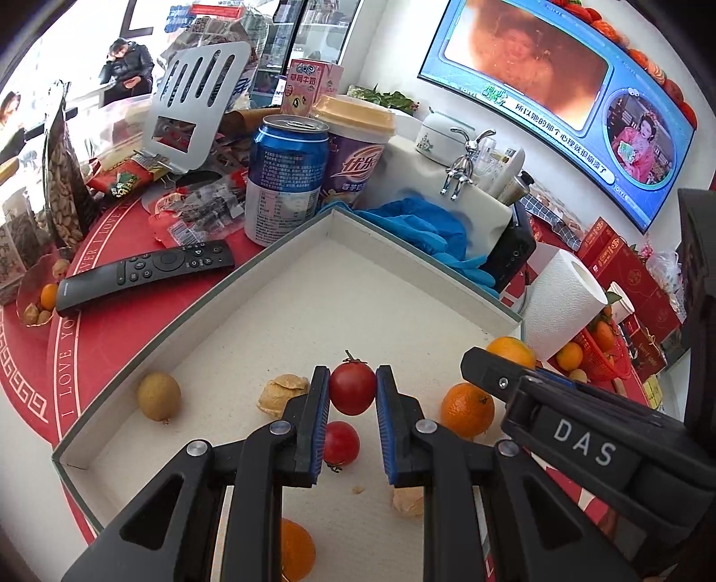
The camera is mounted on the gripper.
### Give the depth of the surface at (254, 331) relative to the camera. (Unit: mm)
176 mm

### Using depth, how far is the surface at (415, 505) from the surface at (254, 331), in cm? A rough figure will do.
14 cm

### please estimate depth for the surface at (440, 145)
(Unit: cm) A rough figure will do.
22 cm

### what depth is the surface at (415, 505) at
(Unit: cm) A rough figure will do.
11 cm

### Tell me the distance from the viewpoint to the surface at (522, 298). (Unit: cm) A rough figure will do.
24 cm

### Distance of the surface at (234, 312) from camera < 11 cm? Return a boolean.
False

